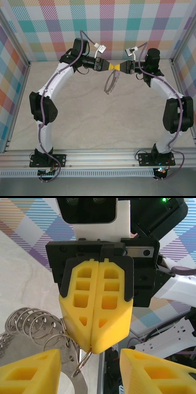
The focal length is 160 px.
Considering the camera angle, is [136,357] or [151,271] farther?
[151,271]

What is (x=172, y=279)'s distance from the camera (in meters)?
0.249

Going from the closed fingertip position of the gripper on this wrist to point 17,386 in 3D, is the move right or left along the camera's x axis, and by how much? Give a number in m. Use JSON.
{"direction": "left", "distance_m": 0.025}

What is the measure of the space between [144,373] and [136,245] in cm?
11.1

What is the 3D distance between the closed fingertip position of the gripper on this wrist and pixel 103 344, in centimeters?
1.1

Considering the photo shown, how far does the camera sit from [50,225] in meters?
0.591

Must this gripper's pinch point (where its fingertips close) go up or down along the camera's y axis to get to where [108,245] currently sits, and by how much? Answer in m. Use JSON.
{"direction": "up", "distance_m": 0.077}

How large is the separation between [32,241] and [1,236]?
122 mm

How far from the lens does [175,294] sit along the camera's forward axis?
0.274 meters

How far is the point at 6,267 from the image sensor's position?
0.477 metres

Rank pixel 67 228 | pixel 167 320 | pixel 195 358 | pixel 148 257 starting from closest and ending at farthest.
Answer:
pixel 148 257 → pixel 67 228 → pixel 167 320 → pixel 195 358

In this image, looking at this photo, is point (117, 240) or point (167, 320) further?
point (167, 320)

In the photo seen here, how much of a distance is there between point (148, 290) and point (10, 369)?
0.132 m

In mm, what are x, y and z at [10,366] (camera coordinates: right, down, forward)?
(-39, 31, 68)

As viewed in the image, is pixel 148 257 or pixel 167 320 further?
pixel 167 320

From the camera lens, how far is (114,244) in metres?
0.135

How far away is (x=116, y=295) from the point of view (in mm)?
106

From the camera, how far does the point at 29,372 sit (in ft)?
0.228

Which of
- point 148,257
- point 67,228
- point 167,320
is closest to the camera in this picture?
point 148,257

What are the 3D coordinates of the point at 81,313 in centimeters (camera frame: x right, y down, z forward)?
(-1.1, 1.1, 10.0)

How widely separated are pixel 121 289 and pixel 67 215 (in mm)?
67

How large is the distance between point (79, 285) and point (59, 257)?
46mm

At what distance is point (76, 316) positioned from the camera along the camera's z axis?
100 millimetres

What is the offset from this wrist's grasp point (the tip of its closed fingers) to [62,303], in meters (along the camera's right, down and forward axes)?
(-0.019, -0.030, 0.012)

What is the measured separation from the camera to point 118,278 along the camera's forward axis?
0.115m

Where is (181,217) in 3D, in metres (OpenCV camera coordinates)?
(0.101, -0.094, 0.197)

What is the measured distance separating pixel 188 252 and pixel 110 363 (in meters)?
0.511
